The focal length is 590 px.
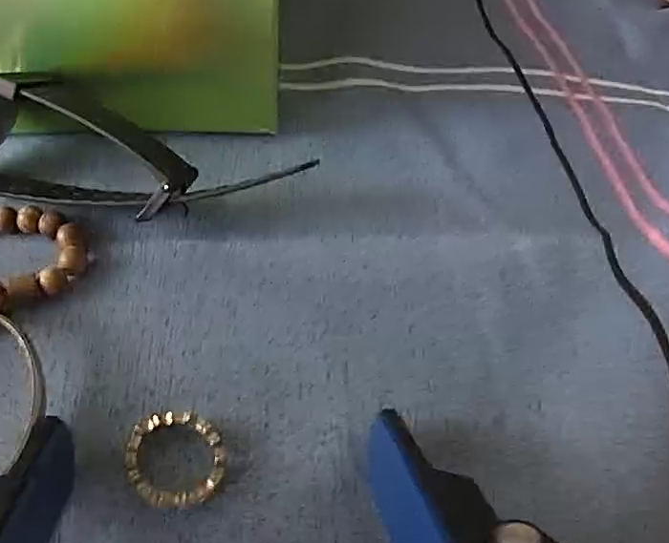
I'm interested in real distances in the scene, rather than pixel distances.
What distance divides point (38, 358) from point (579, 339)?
0.465 ft

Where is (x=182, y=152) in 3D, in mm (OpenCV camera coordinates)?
(-48, -39, 182)

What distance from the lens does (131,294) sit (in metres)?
0.147

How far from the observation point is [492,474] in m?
0.127

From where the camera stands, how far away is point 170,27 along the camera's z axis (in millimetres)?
155

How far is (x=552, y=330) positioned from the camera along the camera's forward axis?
15.3cm

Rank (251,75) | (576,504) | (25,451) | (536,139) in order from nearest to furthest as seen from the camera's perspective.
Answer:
(25,451), (576,504), (251,75), (536,139)

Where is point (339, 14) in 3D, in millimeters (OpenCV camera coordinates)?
(6, -114, 246)

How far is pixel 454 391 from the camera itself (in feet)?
0.460

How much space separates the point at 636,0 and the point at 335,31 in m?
0.208

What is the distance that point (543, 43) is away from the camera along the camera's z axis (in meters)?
0.253

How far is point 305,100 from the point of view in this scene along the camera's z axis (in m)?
0.205

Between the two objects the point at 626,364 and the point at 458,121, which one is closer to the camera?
the point at 626,364

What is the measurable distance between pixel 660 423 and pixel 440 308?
2.71 inches

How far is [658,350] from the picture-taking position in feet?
0.482

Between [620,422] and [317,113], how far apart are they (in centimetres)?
13.9

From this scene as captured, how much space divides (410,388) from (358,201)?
0.202 feet

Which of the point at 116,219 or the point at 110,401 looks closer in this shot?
the point at 110,401

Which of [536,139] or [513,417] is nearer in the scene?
[513,417]

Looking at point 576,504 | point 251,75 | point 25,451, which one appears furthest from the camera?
point 251,75

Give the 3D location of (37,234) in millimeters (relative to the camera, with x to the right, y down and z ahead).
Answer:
(-86, -11, 155)

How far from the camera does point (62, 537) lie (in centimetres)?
10.6

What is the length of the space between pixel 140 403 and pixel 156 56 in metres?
0.102
